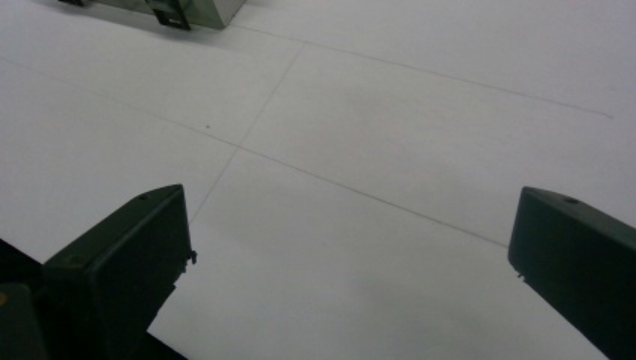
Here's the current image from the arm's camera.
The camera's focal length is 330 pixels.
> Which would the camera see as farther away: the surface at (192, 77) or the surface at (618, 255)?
the surface at (192, 77)
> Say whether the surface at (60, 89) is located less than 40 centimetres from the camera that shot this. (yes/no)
yes
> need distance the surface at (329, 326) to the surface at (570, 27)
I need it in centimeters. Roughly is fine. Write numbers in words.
twenty-four centimetres
